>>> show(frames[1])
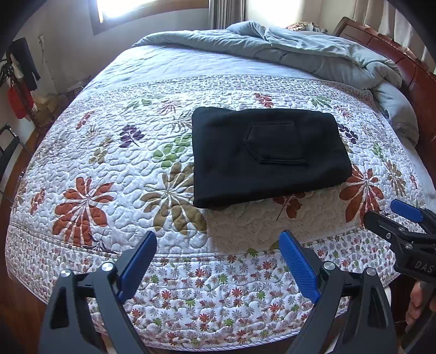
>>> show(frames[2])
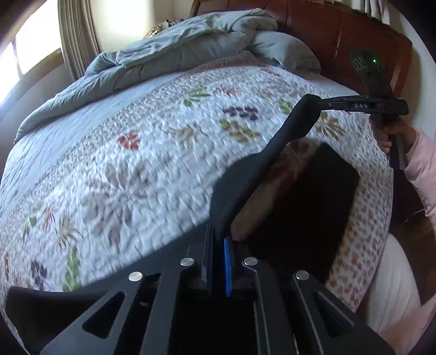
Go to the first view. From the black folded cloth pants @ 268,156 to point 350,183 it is twenty-one centimetres.
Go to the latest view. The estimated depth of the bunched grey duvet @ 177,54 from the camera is fifty-four centimetres.
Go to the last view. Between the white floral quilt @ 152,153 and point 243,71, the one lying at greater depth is point 243,71.
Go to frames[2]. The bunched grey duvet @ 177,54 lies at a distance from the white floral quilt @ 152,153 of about fifty-four centimetres.
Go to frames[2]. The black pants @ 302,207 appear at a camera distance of twenty-three centimetres.
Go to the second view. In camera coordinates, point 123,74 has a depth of fifty-four centimetres.
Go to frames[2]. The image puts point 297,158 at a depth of twenty-nine centimetres.
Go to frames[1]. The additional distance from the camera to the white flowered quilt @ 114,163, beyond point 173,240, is seven centimetres.
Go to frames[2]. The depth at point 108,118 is forty-four centimetres.
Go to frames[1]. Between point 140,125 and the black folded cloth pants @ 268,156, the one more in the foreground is the black folded cloth pants @ 268,156.
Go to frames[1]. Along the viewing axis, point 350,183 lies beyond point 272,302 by nine centimetres.
